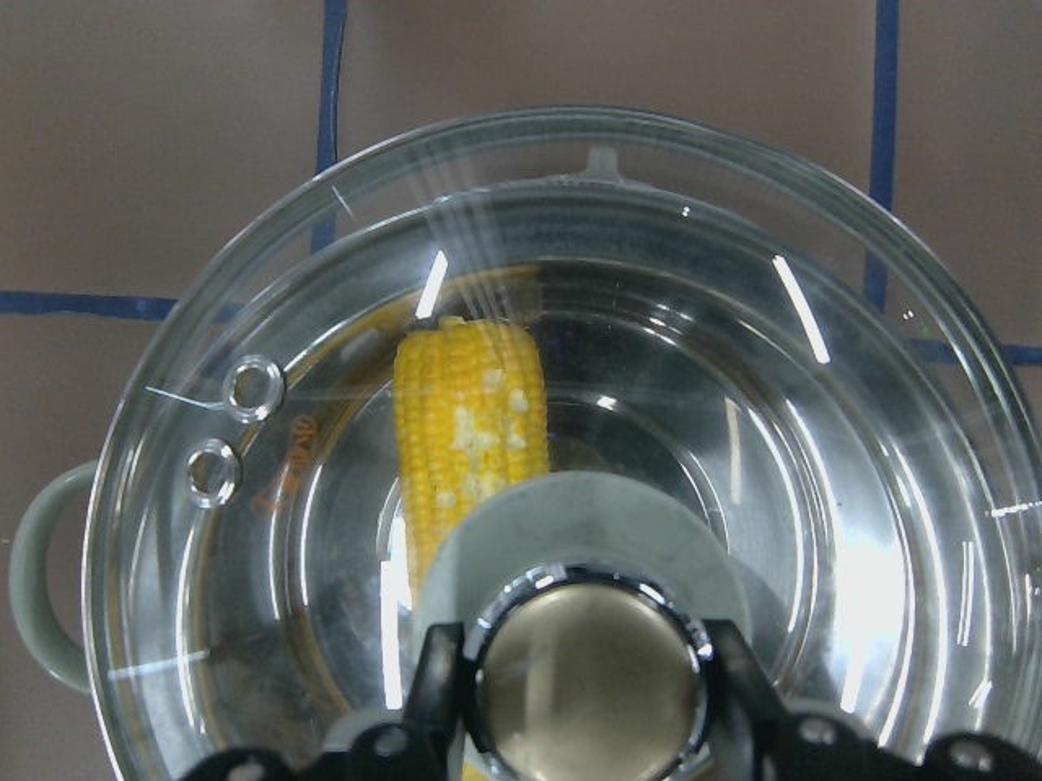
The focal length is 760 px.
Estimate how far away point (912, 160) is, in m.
0.324
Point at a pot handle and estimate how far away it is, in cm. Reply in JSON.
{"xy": [59, 654], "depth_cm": 21.2}
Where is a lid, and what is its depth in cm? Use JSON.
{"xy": [678, 261], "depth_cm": 20.9}
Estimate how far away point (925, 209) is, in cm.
32.4
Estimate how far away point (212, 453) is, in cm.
20.2
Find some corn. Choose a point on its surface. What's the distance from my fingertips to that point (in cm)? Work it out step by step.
Where the fingertips would meet: at (580, 663), depth ≈ 16.0 cm
Corn: at (468, 378), depth ≈ 22.9 cm
Ahead = object depth - fingertip depth = 22.9 - 16.0 = 6.9 cm
Right of the fingertips ≈ -2.9 cm
Down from the fingertips ≈ -6.1 cm
Distance = sqrt(ahead^2 + right^2 + down^2) = sqrt(6.9^2 + (-2.9)^2 + (-6.1)^2) = 9.7 cm
